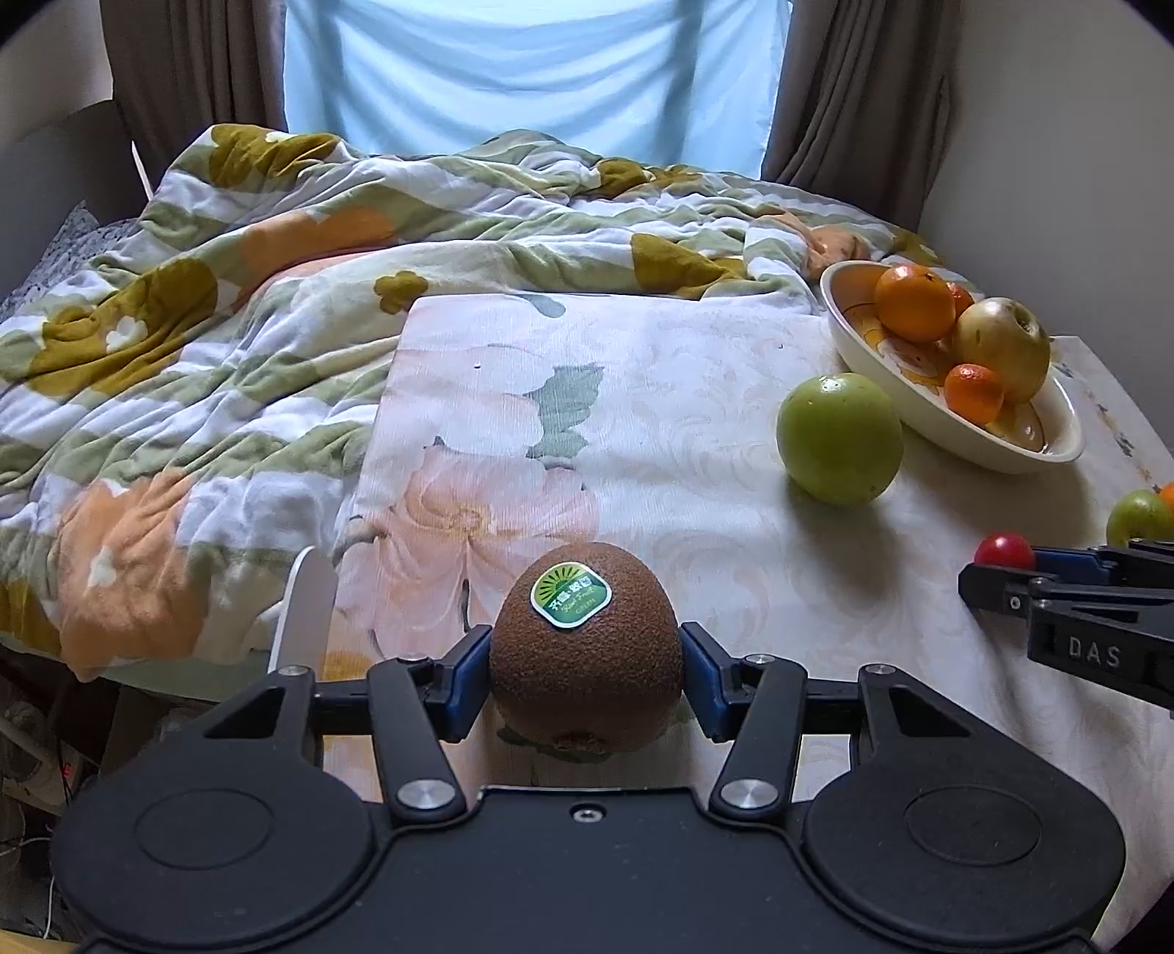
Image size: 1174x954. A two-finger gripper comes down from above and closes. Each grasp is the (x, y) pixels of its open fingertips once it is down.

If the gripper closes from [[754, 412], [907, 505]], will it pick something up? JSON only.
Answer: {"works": true}

